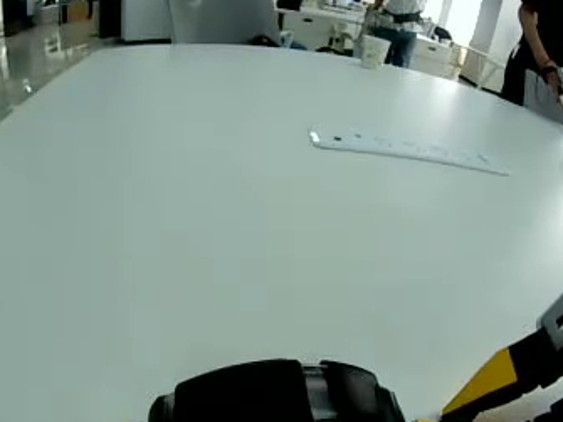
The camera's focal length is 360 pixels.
(1) Tell me the distance from the viewpoint to the surface at [278, 222]. Report lengths in mm. Leave out the unit.
Solution: 278
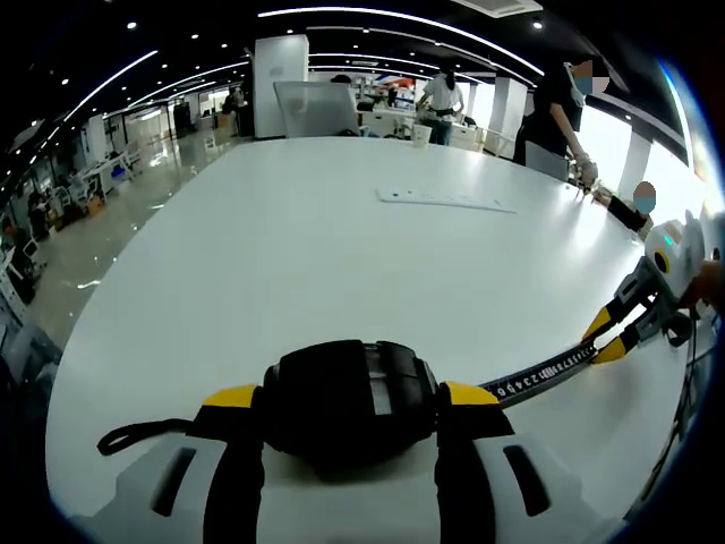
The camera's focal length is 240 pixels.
(2) Tell me the distance from the viewpoint to the black tape measure case at [349, 396]. Report lengths in mm. Leave out the unit.
Solution: 79
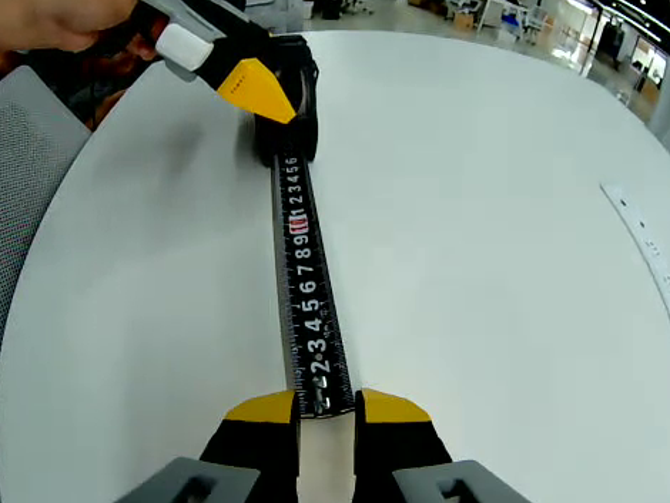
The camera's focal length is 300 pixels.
(3) Tell me the distance from the viewpoint to the surface at [197, 79]. Report lengths in mm. Leave out the unit.
Solution: 320
